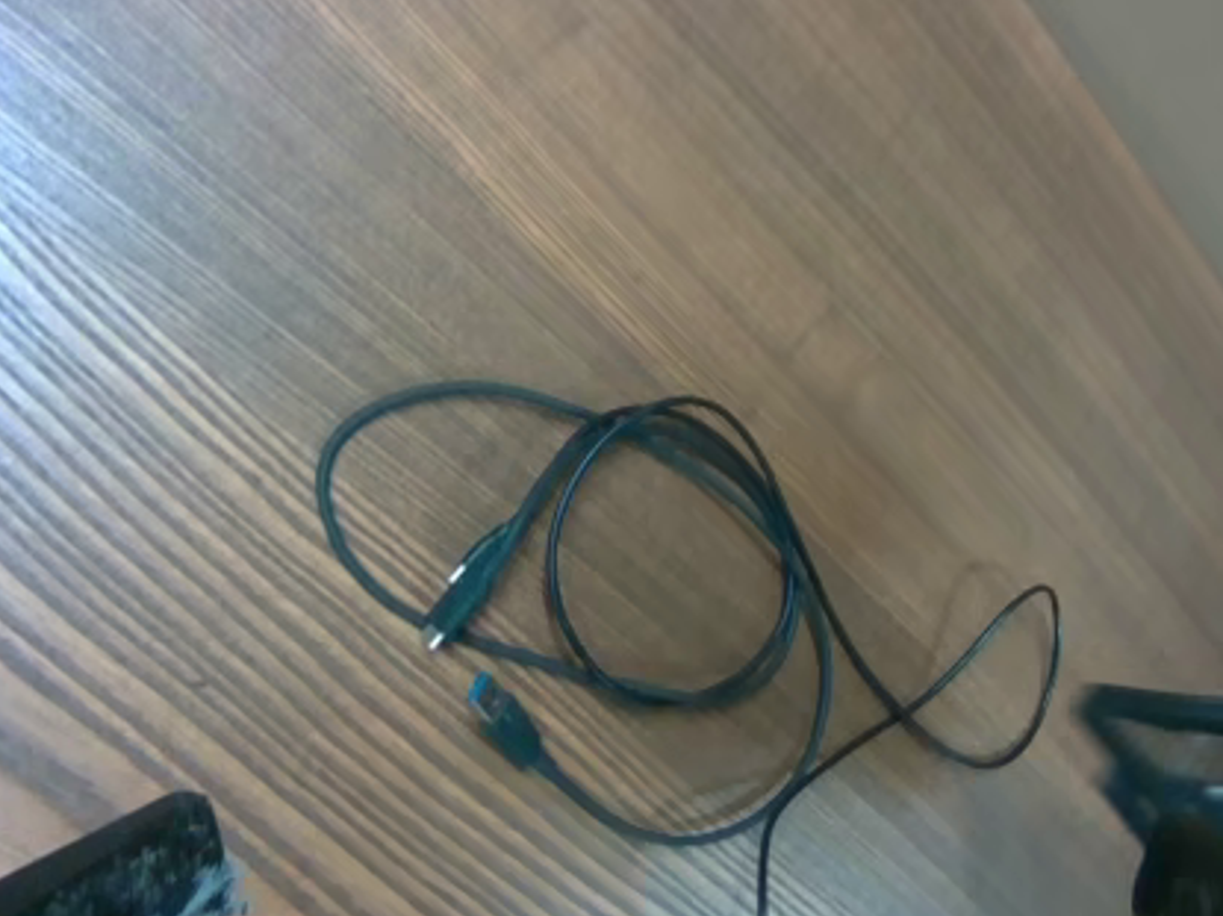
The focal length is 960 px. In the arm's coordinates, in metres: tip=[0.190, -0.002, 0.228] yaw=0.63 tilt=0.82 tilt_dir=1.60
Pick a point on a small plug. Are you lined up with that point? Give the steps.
Small plug: at (511, 731)
Where the gripper would land if lowered vertically: (284, 744)
Gap right in the picture: about 0.076 m
Gap up in the picture: about 0.004 m
Picture right, in the arm's axes = (cos(yaw), sin(yaw)) = (cos(0.63), sin(0.63)) = (0.808, 0.589)
Picture up, in the arm's axes = (-sin(yaw), cos(yaw)) = (-0.589, 0.808)
Move = gap right * picture right + gap up * picture up = 0.076 * (0.808, 0.589) + 0.004 * (-0.589, 0.808) = (0.059, 0.048) m
Target = tip + move = (0.190, -0.002) + (0.059, 0.048) = (0.249, 0.046) m
Distance to move = sqrt(0.059^2 + 0.048^2) = 0.076 m
Lined up (within 0.02 m)? 0.076 >= 0.02, so no
